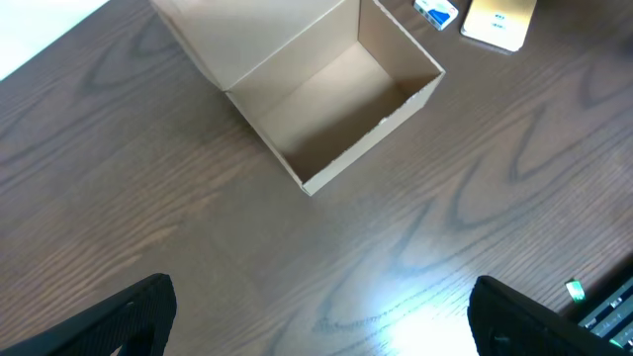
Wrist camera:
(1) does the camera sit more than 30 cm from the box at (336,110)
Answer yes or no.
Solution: Yes
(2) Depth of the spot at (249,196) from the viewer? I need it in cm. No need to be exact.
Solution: 43 cm
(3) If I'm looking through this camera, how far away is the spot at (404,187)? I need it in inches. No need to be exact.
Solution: 16 in
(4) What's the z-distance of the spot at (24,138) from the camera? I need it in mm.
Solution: 464 mm
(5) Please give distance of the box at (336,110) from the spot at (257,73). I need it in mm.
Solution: 126 mm
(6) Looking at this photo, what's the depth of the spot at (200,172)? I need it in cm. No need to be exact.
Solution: 44 cm
